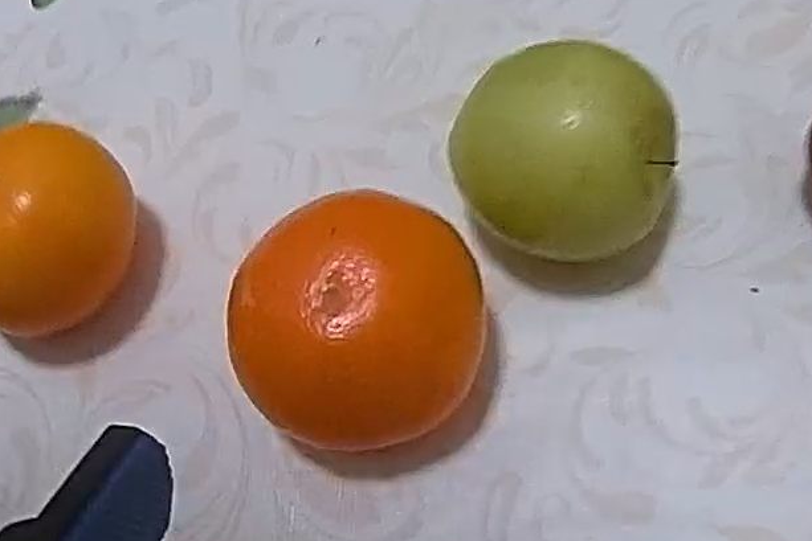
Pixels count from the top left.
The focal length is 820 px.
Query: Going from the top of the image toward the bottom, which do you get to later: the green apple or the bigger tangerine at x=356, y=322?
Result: the bigger tangerine
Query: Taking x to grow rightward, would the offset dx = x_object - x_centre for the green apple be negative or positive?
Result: positive
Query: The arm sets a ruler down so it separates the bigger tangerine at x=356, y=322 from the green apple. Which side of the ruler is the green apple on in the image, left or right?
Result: right
